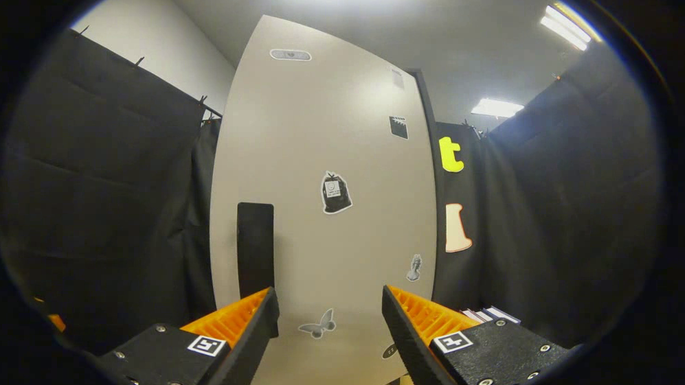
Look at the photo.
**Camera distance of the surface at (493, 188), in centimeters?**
100.2 cm

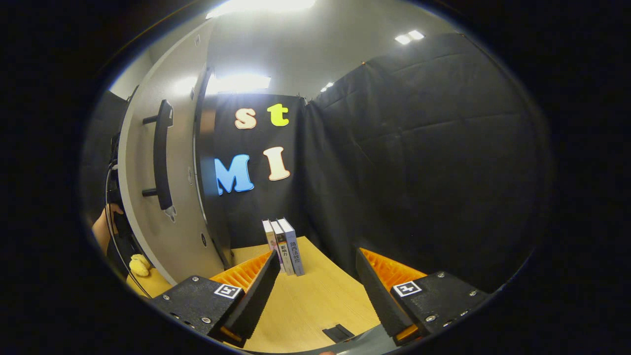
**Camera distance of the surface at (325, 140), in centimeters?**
105.4 cm

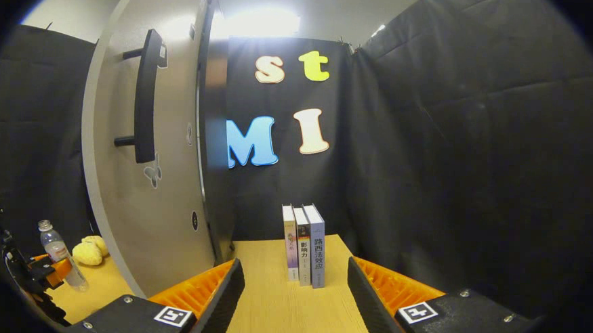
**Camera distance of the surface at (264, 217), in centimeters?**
106.2 cm

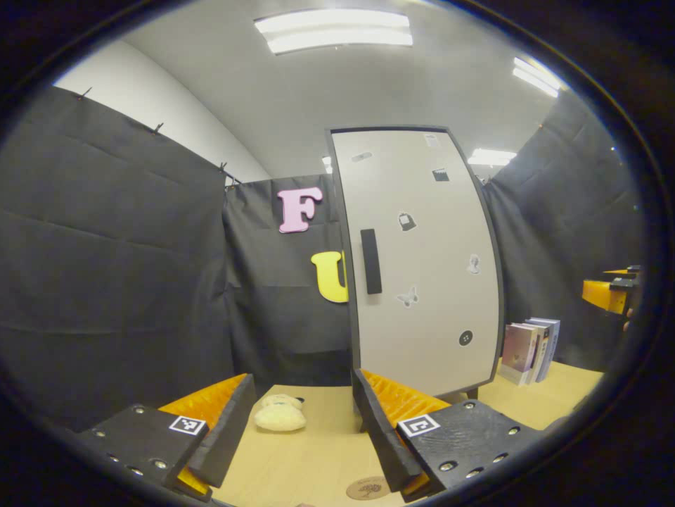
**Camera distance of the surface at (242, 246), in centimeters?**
125.8 cm

